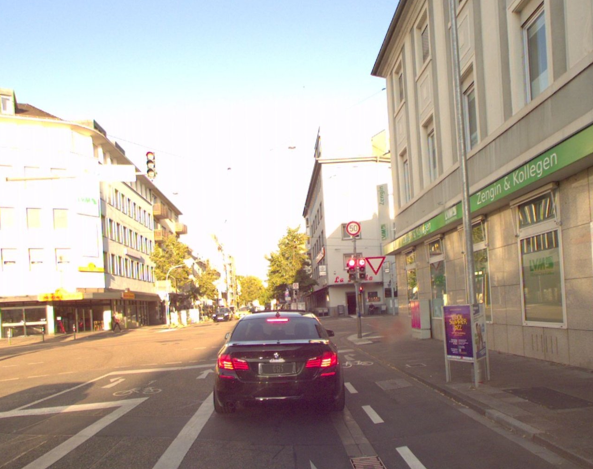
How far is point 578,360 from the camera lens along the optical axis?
25.2 ft

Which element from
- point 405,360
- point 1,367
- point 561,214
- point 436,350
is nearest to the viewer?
point 561,214

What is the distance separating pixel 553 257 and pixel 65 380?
1063 cm

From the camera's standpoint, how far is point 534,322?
9048 millimetres

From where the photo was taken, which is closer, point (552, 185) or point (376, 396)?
point (376, 396)

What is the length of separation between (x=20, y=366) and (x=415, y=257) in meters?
14.0

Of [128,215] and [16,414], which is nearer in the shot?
[16,414]

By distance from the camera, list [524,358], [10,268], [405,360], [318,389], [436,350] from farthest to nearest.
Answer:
[10,268] → [436,350] → [405,360] → [524,358] → [318,389]

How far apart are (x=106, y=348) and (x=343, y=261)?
31.6m

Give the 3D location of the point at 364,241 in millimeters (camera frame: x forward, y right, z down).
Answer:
(47656, 7019, 968)

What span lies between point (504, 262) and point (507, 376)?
3512 mm

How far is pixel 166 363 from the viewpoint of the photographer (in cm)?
1236

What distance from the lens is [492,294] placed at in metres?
10.9

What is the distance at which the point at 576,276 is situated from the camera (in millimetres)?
7848

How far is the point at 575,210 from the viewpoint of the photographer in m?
7.92

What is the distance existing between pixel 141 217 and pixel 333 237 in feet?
68.9

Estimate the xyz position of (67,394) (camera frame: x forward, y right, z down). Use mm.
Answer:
(8031, -4320, 2971)

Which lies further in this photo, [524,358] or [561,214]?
[524,358]

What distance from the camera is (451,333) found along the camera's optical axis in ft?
24.1

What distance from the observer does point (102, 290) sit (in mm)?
36288

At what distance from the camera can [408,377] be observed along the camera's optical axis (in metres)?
8.30

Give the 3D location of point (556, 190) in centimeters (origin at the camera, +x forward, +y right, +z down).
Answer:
(844, 462, -71)

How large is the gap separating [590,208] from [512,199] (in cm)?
221
